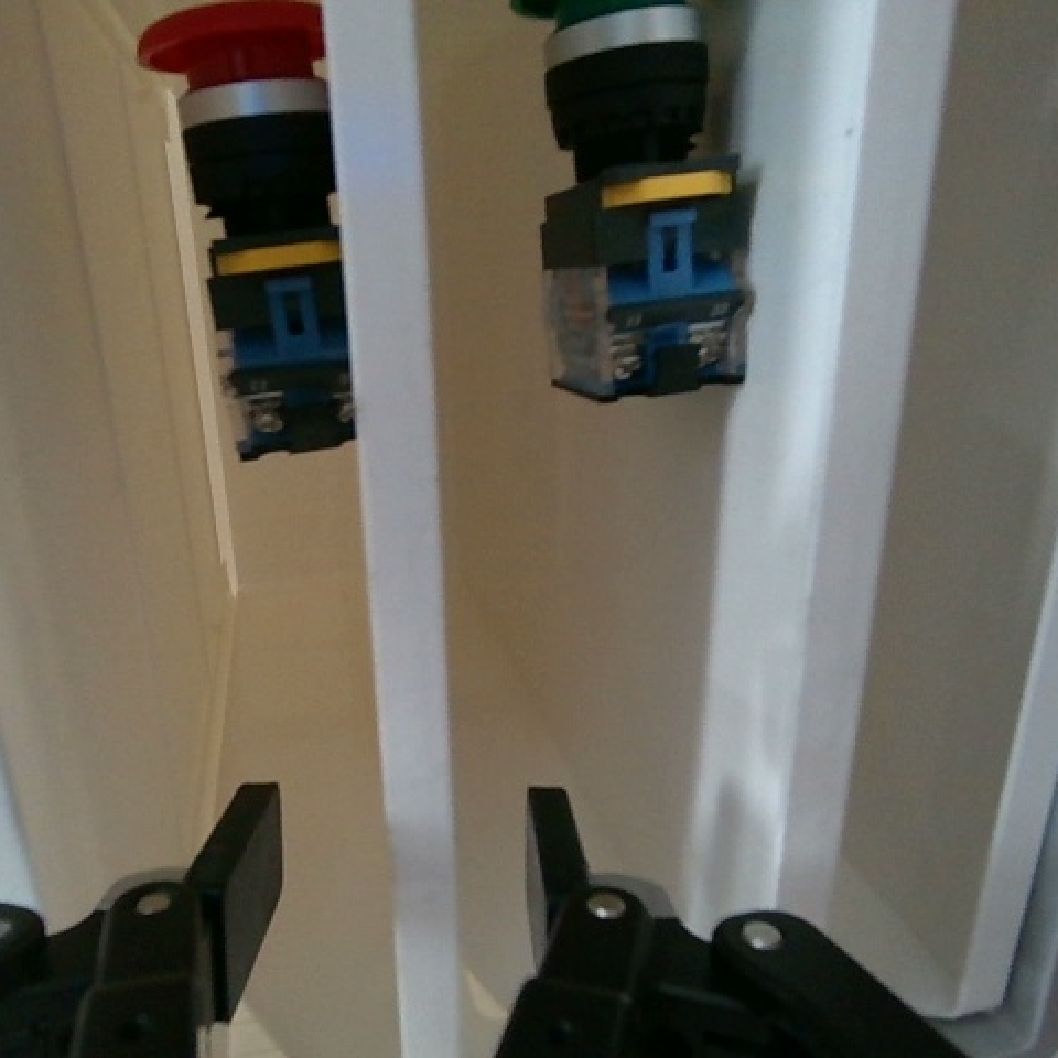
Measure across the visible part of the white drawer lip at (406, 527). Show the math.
Real size ≈ 1.1 cm
Edges: (365, 530), (440, 526)
Apparent size = sqrt((440 - 365)^2 + (530 - 526)^2) = 75 px
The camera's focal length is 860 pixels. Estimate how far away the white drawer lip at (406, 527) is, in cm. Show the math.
Distance = focal length * real size / apparent size = 860 * 1.1 / 75 = 12.6 cm
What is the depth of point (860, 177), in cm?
11.4
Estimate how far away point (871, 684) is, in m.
0.224
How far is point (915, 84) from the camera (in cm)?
11.0
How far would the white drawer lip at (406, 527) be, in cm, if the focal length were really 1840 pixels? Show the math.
Distance = focal length * real size / apparent size = 1840 * 1.1 / 75 = 27.0 cm
